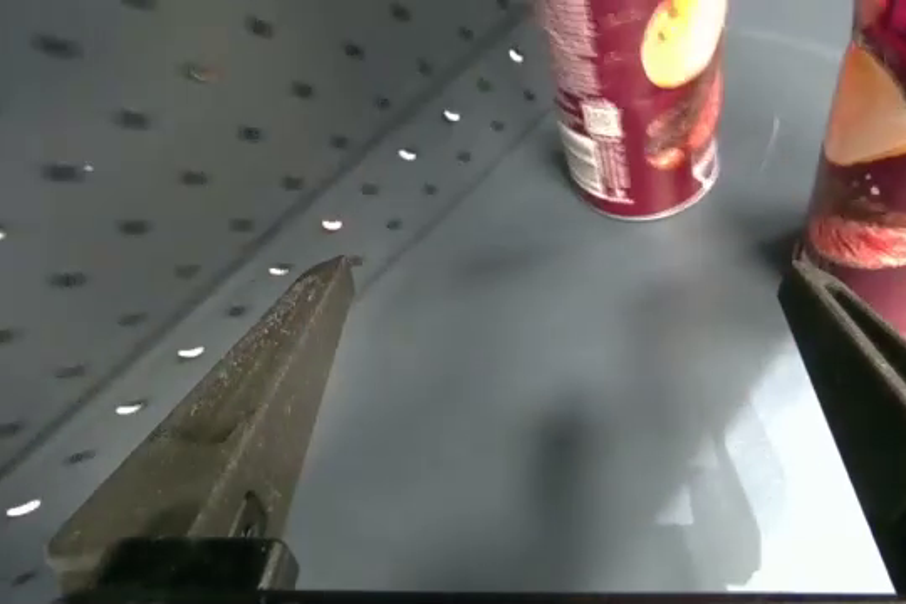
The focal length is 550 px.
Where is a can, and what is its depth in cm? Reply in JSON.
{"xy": [636, 47], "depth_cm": 17.2}
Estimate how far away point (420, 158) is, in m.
0.25
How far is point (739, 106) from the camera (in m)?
0.27
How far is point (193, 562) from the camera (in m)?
0.06
